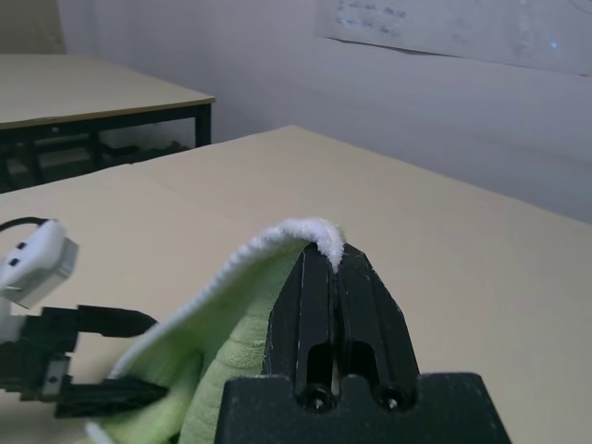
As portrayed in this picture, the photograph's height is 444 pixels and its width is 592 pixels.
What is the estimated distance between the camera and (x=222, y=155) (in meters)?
0.942

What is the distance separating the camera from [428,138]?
134.7 centimetres

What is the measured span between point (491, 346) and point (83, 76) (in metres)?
1.925

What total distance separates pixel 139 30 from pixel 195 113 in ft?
4.221

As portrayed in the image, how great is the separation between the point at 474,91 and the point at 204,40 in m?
1.456

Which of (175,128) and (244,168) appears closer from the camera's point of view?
(244,168)

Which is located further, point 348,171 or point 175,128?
point 175,128

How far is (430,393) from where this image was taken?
0.066 m

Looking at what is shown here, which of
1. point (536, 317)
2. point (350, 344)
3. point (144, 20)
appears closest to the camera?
point (350, 344)

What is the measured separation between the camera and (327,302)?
9.4cm

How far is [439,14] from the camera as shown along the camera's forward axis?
1212 millimetres

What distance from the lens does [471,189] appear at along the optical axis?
97.9 cm

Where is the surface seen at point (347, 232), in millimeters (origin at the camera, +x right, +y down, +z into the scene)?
(101, 14, 674)

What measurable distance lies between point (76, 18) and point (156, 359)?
349.7cm

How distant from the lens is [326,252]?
113 millimetres

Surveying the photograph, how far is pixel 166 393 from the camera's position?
0.951 feet

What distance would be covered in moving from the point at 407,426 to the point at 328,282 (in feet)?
0.153

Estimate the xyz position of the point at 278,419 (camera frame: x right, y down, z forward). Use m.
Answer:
(-0.002, 0.033, 0.061)

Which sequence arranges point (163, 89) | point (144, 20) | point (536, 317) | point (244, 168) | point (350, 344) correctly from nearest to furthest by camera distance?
point (350, 344)
point (536, 317)
point (244, 168)
point (163, 89)
point (144, 20)

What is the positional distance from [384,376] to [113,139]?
11.024ft

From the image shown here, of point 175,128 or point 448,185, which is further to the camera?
point 175,128

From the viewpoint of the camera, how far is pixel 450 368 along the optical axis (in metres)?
0.429

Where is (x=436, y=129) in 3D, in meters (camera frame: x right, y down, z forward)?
(0.521, -0.348, 1.320)
